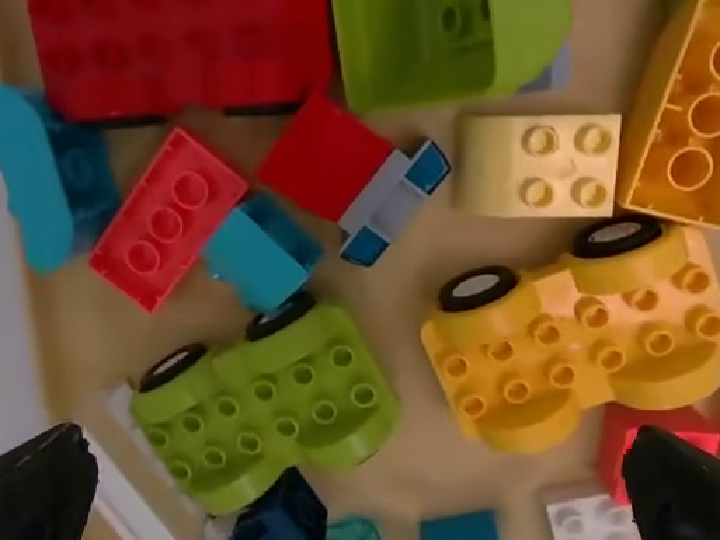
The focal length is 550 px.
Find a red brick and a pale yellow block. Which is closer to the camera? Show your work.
Red brick: at (169, 219), depth: about 19.7 cm
Pale yellow block: at (538, 167), depth: about 17.1 cm
Compare the depths: 17.1 < 19.7
Answer: pale yellow block
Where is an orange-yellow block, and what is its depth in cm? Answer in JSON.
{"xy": [708, 112], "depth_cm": 16.2}
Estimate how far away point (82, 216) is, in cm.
18.4
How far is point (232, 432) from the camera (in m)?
0.20
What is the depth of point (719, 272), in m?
0.19
